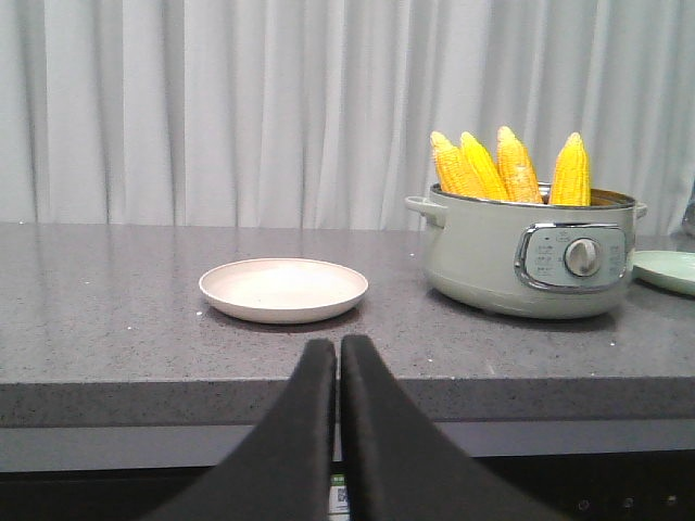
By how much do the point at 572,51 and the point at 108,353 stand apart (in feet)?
3.122

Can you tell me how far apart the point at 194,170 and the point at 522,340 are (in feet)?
2.311

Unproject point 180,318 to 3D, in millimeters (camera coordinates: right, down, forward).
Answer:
(-166, 87, 574)

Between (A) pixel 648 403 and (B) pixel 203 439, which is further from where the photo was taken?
(A) pixel 648 403

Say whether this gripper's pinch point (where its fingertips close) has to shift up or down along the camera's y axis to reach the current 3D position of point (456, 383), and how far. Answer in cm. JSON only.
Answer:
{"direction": "down", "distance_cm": 9.8}

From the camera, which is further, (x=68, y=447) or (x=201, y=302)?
(x=201, y=302)

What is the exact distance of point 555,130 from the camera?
42.18 inches

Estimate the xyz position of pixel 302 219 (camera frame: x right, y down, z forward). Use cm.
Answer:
(-6.9, -3.5, 108.1)

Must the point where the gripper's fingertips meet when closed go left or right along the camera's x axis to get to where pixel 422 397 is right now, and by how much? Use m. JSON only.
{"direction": "right", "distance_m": 0.075}

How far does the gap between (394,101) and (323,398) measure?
0.997 meters

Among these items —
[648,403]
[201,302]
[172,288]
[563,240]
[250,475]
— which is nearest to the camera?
[250,475]

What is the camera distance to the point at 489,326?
23.33 inches

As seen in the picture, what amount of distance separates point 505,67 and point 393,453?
1081 mm

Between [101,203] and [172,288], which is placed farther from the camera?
[101,203]

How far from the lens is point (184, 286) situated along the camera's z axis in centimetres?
68.6

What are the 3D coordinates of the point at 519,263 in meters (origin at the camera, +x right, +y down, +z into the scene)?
(0.193, 0.027, 0.569)

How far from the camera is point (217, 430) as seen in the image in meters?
0.462

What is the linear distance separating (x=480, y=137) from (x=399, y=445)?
1.044 metres

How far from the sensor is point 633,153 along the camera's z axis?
1127mm

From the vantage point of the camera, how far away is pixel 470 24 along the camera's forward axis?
1.007 meters

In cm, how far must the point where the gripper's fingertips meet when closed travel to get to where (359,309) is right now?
50.5

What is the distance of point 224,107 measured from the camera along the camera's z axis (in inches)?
40.04

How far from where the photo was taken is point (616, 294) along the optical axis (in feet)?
1.957

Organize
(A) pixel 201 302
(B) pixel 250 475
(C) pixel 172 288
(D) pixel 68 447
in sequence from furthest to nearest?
(C) pixel 172 288, (A) pixel 201 302, (D) pixel 68 447, (B) pixel 250 475

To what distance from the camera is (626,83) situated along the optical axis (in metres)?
1.096

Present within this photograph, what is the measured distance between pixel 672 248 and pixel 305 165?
72.3cm

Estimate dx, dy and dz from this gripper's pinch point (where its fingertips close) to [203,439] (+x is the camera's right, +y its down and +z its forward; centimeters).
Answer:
(-11.4, 14.3, 34.2)
